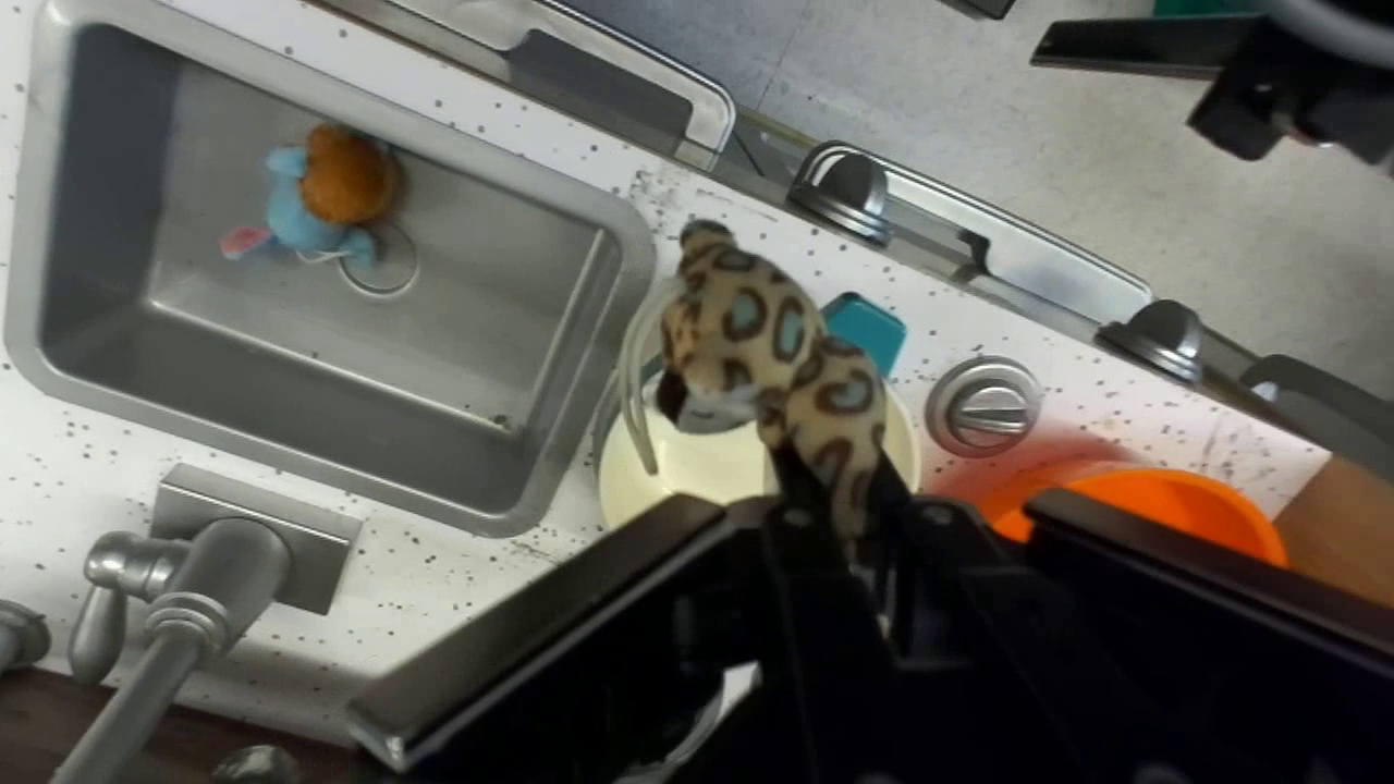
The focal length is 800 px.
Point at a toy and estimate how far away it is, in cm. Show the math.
Location: (331, 172)
Opposite edges: (307, 262), (311, 131)
Size in pixels = √((311 - 307)² + (262 - 131)²) = 131 px
Real size ≈ 6.4 cm
Depth = focal length · real size / size in pixels = 800 · 6.4 / 131 = 39.1 cm
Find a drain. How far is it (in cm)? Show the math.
Location: (384, 276)
Opposite edges: (360, 289), (405, 235)
Size in pixels = √((405 - 360)² + (289 - 235)²) = 70 px
Real size ≈ 3.8 cm
Depth = focal length · real size / size in pixels = 800 · 3.8 / 70 = 43.4 cm
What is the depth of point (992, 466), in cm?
39.8
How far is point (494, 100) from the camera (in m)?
0.318
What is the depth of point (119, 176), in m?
0.364
